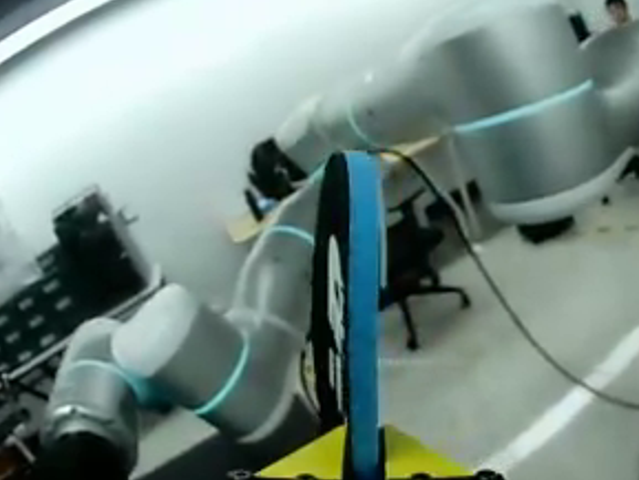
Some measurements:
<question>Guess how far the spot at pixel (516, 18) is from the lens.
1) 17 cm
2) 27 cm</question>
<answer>2)</answer>
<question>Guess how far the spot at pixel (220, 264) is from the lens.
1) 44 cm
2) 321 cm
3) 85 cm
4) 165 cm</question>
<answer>2)</answer>
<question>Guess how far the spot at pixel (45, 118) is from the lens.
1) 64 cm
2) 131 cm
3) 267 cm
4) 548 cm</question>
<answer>3)</answer>
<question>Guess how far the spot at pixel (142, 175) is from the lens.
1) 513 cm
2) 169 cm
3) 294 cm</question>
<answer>3)</answer>
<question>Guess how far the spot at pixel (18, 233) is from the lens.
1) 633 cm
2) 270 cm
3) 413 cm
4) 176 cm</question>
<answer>2)</answer>
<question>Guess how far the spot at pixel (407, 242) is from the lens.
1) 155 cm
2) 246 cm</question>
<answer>2)</answer>
